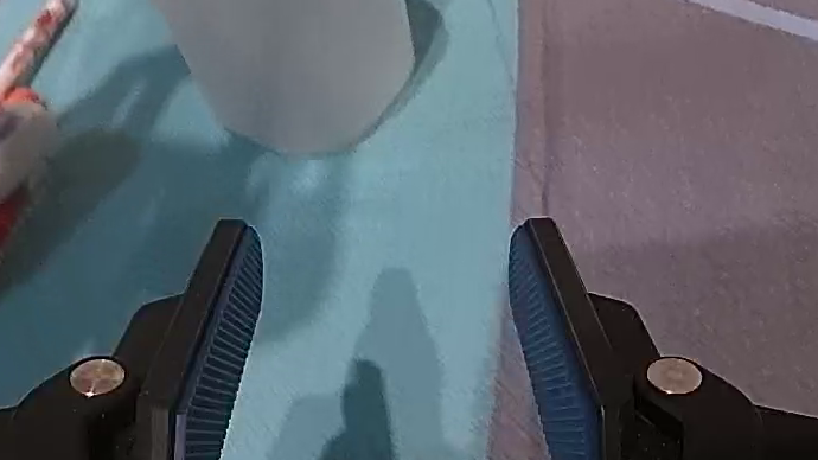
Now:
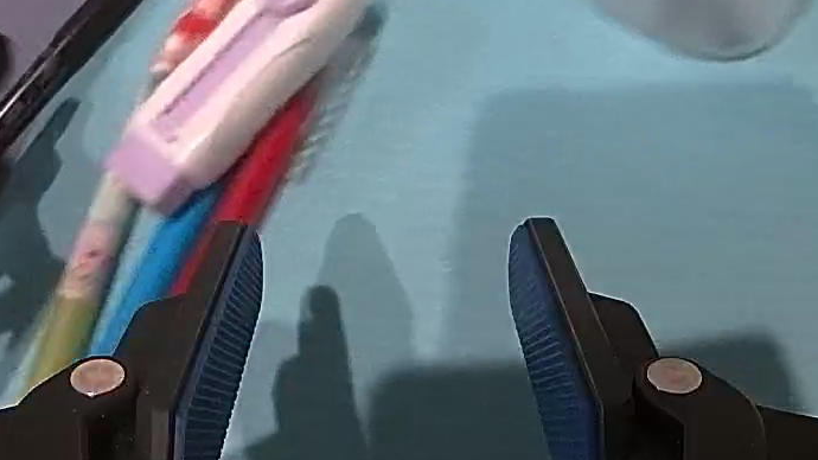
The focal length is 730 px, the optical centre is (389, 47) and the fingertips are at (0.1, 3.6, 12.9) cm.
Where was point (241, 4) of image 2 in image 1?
out of view
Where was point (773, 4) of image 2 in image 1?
[360, 106]
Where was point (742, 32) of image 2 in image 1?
[326, 134]
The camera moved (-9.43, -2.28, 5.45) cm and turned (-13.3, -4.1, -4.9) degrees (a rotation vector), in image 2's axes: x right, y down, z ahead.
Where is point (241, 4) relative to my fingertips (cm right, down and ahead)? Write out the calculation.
In image 1: out of view, so can't triangulate
Estimated depth ≈ 18.1 cm
Right of the camera = (x - centre x) * depth / focal length = (241 - 389) * 18.1 / 730 = -3.7 cm
Down from the camera = (y - centre y) * depth / focal length = (4 - 47) * 18.1 / 730 = -1.1 cm
Offset = (right, down, depth) - fingertips = (-3.7, -1.1, 18.1) - (0.1, 3.6, 12.9) = (-3.8, -4.7, 5.2) cm
Between the fingers? no
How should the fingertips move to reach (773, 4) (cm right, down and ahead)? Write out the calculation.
In image 1: (360, 106)
Lens distortion: too large to triangulate
Estimated depth ≈ 15.8 cm
Right of the camera ≈ 9.2 cm
Down from the camera ≈ -1.0 cm
Offset = (right, down, depth) - fingertips = (9.2, -1.0, 15.8) - (0.1, 3.6, 12.9) = (9.1, -4.6, 2.9) cm
Between the fingers? no
